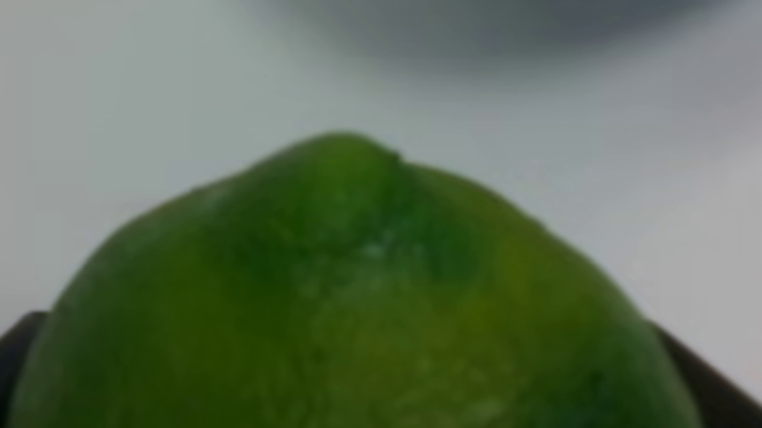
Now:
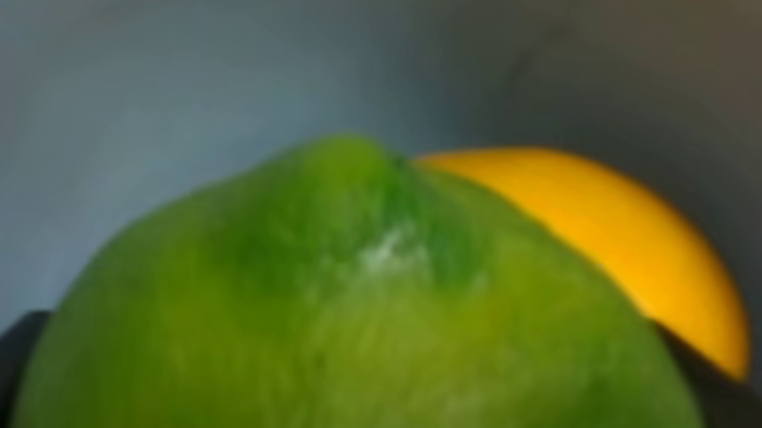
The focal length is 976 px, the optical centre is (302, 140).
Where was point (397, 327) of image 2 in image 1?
moved
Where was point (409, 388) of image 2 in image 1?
moved
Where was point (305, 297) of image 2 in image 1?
moved
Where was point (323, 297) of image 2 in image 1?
moved
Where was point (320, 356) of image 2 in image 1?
moved
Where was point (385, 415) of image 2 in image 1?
moved
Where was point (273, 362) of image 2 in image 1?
moved
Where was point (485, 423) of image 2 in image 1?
moved
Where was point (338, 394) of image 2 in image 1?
moved
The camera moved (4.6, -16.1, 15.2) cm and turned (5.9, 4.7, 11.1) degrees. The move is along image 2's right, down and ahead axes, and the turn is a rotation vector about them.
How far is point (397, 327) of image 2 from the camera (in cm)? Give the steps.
In image 1: it moved, so can't triangulate
Estimated depth ≈ 7.6 cm
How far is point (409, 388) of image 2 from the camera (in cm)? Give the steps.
In image 1: it moved, so can't triangulate
Estimated depth ≈ 7.4 cm
